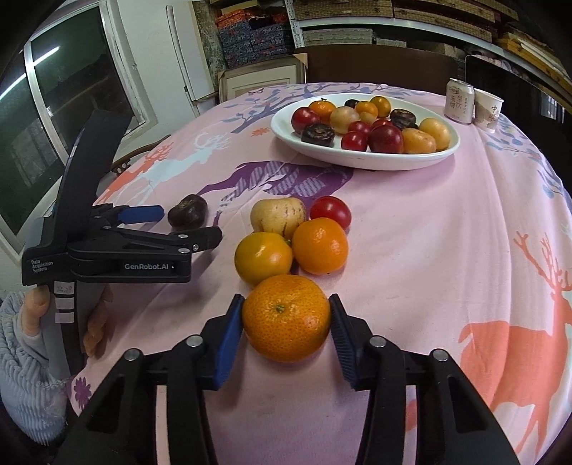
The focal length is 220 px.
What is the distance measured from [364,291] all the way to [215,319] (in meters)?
0.093

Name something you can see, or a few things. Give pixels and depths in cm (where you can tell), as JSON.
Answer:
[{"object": "red tomato", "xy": [330, 211], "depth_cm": 15.6}, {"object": "yellow-orange fruit", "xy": [262, 258], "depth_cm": 12.7}, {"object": "white oval plate", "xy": [364, 163], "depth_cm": 18.4}, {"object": "drink can", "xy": [459, 102]}, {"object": "pale striped fruit", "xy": [277, 216], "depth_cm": 14.8}, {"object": "mandarin", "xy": [286, 322], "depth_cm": 9.6}]

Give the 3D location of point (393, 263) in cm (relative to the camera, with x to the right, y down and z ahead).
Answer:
(7.5, 1.4, 14.3)

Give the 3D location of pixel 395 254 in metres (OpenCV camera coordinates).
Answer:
(0.078, 0.008, 0.147)

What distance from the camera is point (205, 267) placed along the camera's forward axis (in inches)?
6.73

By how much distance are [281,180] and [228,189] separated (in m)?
0.061

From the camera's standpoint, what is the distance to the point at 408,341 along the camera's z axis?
0.105m

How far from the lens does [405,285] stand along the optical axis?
13.0 centimetres

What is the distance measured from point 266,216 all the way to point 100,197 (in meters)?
0.394

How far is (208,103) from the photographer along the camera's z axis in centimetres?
127.4

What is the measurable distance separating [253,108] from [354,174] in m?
0.376

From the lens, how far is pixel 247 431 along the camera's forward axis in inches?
3.41

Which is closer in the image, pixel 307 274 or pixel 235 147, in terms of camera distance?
pixel 307 274

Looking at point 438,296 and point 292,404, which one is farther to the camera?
point 438,296

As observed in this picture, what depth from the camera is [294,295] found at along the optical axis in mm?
103

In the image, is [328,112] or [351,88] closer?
[328,112]

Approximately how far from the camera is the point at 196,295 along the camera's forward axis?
0.154 m

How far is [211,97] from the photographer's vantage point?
1.268 meters
